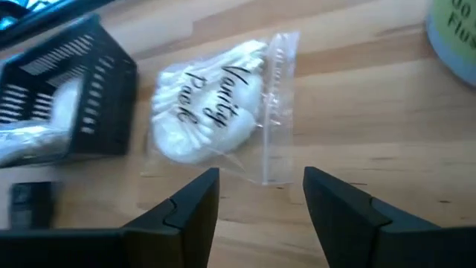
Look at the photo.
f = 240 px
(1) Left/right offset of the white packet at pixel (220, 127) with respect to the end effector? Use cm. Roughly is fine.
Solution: Roughly 2 centimetres to the left.
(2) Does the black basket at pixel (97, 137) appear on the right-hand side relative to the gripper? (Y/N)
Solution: N
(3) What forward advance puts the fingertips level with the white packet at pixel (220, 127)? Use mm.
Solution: I'd say 31 millimetres.
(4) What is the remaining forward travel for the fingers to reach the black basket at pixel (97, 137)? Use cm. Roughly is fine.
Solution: 6 centimetres more.
